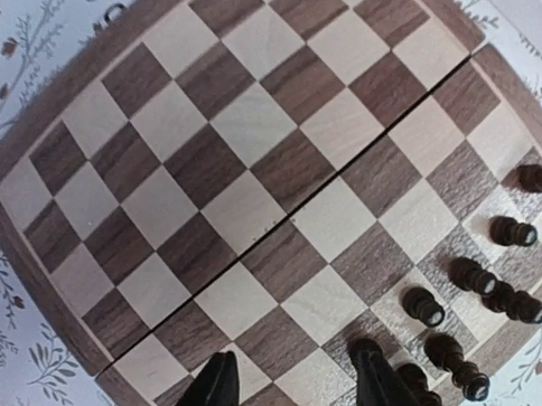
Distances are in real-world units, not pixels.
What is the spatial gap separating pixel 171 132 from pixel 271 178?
0.176 feet

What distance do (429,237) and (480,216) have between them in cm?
3.0

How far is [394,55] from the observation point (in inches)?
6.72

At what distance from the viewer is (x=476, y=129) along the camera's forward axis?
16.9 centimetres

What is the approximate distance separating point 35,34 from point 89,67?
81 mm

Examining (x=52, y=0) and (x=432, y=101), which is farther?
(x=52, y=0)

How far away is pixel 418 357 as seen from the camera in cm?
17.5

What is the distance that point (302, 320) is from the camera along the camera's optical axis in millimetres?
177

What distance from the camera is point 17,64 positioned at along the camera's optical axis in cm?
21.2

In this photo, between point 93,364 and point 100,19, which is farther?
point 100,19

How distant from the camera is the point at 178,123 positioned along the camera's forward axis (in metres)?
0.179

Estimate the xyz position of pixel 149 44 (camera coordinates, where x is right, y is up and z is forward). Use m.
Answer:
(-0.064, 0.081, 0.180)

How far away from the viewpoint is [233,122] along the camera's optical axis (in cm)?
17.7

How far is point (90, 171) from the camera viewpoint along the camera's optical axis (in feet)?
0.602

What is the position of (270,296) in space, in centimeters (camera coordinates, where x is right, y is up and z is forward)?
(-0.1, -4.5, 17.8)

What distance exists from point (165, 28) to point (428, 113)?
0.461 feet

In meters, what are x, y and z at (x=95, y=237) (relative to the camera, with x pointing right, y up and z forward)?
(-0.091, -0.019, 0.184)

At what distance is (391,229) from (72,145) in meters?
0.169

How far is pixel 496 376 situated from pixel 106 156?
0.861ft

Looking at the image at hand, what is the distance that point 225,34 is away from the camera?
177 mm
